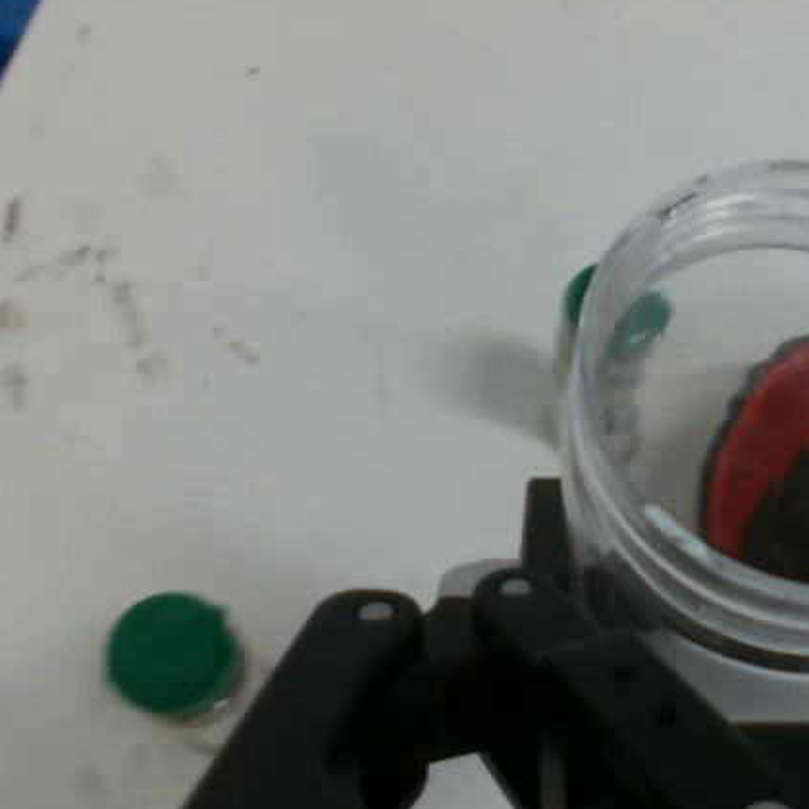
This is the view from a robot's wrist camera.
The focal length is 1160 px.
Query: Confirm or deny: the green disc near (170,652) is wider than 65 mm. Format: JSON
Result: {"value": false}
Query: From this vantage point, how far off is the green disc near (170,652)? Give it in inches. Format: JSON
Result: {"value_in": 13.8}
